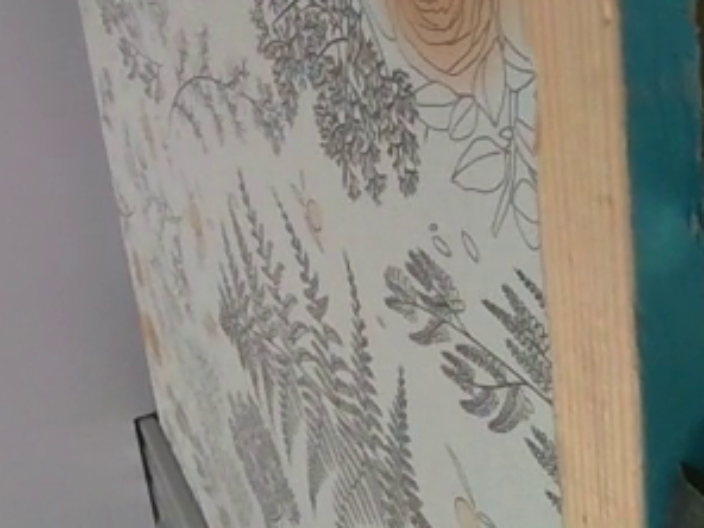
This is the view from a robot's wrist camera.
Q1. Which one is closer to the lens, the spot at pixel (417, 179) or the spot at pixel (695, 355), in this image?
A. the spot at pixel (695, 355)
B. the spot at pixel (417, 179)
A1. A

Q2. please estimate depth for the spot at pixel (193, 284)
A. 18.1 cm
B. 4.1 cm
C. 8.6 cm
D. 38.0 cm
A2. D

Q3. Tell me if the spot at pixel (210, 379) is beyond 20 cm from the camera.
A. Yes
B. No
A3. A

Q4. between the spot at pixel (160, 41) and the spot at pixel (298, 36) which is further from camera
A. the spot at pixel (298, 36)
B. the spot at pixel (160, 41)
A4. B

